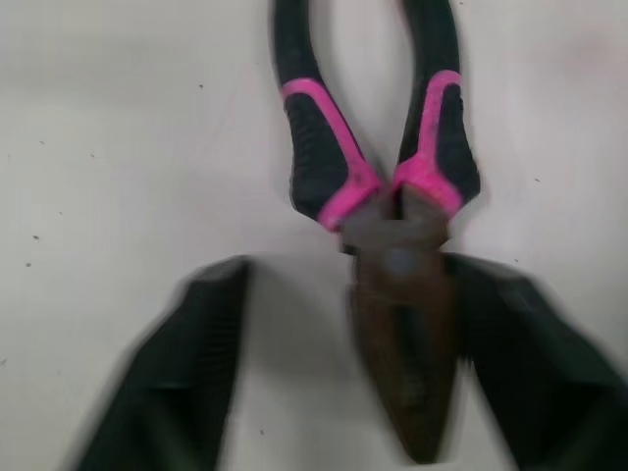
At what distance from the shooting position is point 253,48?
0.382 ft

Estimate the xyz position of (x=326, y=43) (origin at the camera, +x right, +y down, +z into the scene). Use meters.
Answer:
(0.004, -0.058, 0.116)

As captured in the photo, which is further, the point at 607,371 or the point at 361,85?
the point at 361,85

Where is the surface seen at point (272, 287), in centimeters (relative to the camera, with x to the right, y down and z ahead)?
(-1.0, 1.3, 9.9)

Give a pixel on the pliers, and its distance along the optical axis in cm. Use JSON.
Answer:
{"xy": [395, 258], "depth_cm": 8.8}

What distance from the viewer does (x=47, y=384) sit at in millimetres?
91

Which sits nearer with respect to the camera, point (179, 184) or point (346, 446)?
point (346, 446)

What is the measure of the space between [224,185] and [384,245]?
47 millimetres

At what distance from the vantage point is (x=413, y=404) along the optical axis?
0.08 meters

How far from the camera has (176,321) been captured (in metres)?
0.07

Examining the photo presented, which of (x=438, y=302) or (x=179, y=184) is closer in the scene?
(x=438, y=302)

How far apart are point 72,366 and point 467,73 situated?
0.13 metres

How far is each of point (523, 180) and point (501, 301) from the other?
0.05 m

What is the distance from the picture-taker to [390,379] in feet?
0.27

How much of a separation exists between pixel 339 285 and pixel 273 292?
17 mm

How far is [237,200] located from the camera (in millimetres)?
105

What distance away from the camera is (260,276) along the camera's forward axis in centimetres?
9.9

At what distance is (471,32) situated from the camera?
0.387ft
